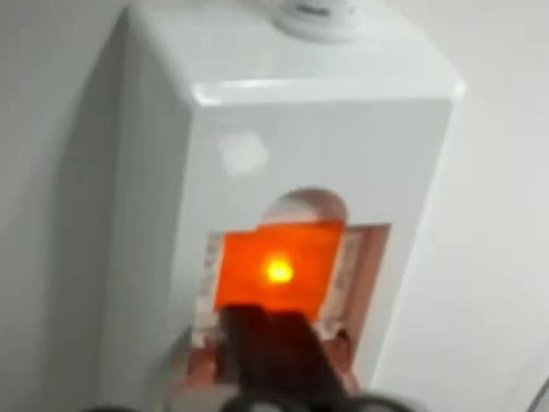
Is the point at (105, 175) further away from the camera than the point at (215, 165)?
yes
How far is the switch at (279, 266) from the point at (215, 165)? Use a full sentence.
Measured in 3D, the distance from the switch at (279, 266) to the point at (215, 165) is 0.027 meters.
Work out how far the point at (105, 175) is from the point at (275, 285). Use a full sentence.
The distance from the point at (105, 175) to the point at (275, 285) is 0.044 meters.
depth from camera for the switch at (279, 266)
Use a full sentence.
The camera's distance to the switch at (279, 266) comes out to 0.177 meters.
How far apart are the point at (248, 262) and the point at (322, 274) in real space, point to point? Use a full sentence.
The distance of the point at (248, 262) from the point at (322, 274) is about 0.015 meters.
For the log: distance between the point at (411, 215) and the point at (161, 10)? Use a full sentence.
The actual distance between the point at (411, 215) and the point at (161, 10) is close to 0.056 meters.
